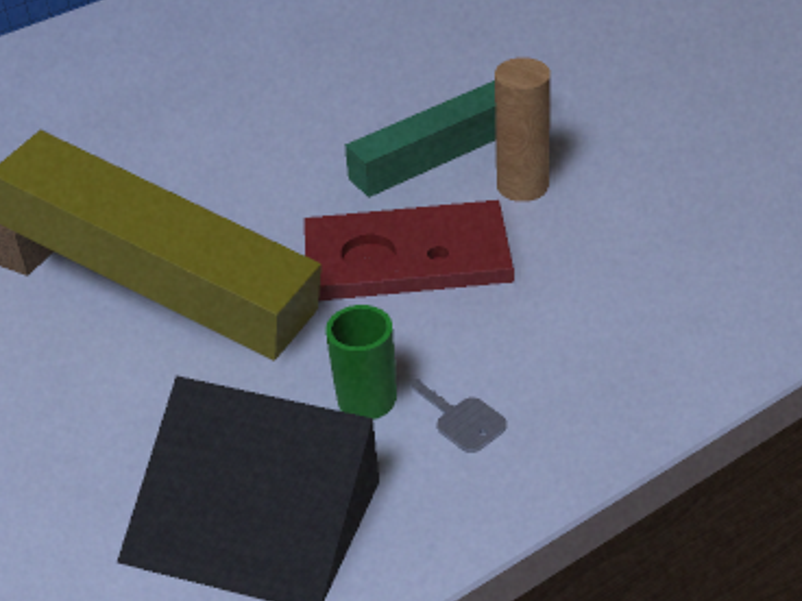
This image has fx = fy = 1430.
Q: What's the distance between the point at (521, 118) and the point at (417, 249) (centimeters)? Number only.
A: 9.0
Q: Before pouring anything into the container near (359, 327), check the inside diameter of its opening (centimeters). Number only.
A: 2.6
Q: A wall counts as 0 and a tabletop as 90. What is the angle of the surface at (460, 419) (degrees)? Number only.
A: 89
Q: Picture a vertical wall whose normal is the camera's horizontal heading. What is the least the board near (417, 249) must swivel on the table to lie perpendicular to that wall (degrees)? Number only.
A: 88
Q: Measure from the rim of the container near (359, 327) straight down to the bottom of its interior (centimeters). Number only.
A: 4.6
